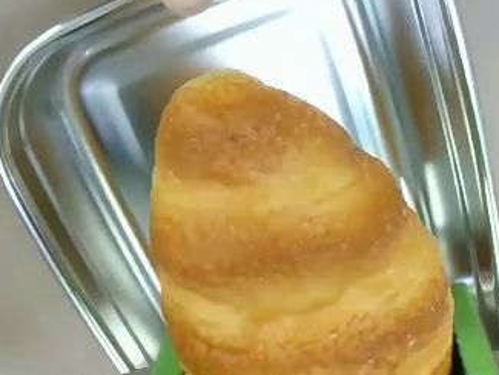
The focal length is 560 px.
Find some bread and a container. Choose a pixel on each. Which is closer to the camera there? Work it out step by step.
Bread: at (298, 288), depth: about 9.1 cm
Container: at (436, 88), depth: about 15.7 cm
Compare the depths: 9.1 < 15.7
Closer: bread
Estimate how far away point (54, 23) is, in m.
0.167
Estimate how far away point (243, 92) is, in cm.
9.1
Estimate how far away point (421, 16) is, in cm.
14.3
